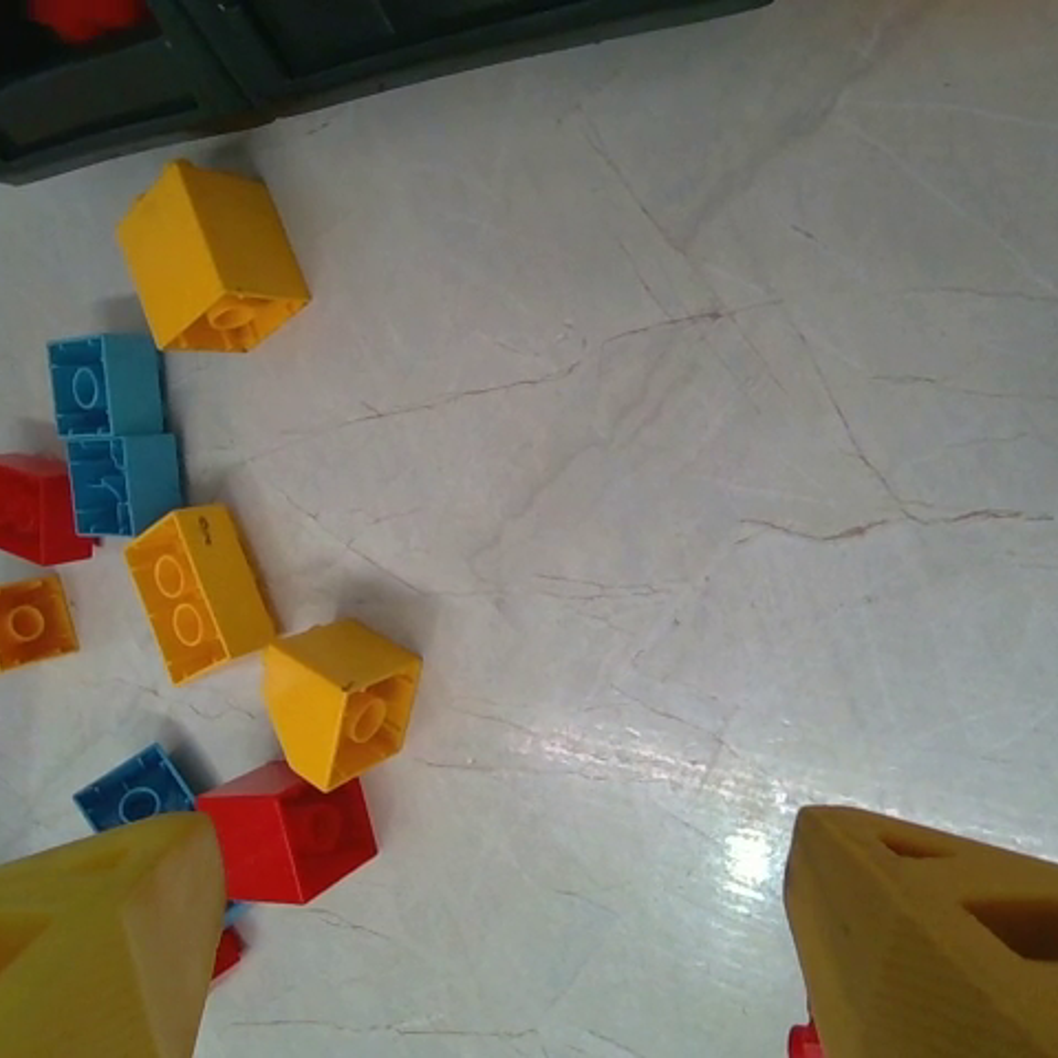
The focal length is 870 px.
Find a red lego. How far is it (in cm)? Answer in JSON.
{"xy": [294, 838], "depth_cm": 23.9}
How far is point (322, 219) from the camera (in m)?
0.240
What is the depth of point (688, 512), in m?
0.194
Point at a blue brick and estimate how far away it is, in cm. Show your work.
Location: (104, 373)
Opposite edges: (50, 388), (162, 382)
Size in pixels = sqrt((162 - 50)**2 + (388 - 382)**2) = 112 px
Physical size ~ 3.8 cm
Distance from the camera = focal length * physical size / size in pixels = 870 * 3.8 / 112 = 29.5 cm
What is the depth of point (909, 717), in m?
0.175
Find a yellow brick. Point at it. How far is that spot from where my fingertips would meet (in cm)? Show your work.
Where the fingertips would meet: pixel (501, 858), depth ~ 9.3 cm
Yellow brick: pixel (212, 263), depth ~ 22.1 cm
Forward = object depth - fingertip depth = 22.1 - 9.3 = 12.8 cm
Right of the fingertips ~ -7.2 cm
Down from the fingertips ~ -10.4 cm
Straight-line distance = sqrt(forward**2 + right**2 + down**2) = sqrt(12.8**2 + (-7.2)**2 + (-10.4)**2) = 18.0 cm
